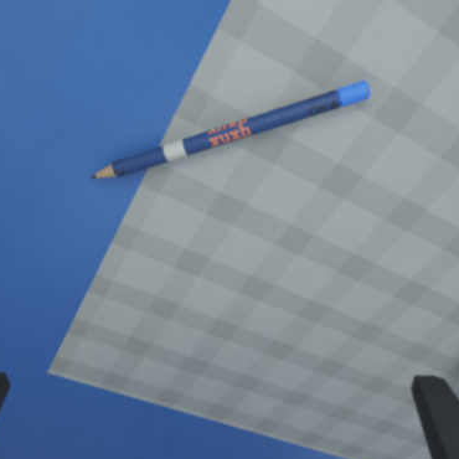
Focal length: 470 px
> How far should you strafe to line up with the pen, in centimetres? Return JSON. Use signs: + is right.
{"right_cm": 0.4}
> Align with the surface at (15, 221): left or right? Return JSON.
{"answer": "left"}
> For alignment with the surface at (190, 204), would you move the gripper left or right? Return JSON.
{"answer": "left"}
> How far is the pen in front of your fingers, counting only the direction they point, in centimetres? Return JSON.
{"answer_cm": 11.7}
> how far do I still have to push forward to be even with the surface at (190, 204)
Use centimetres. Return JSON.
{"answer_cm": 12.6}
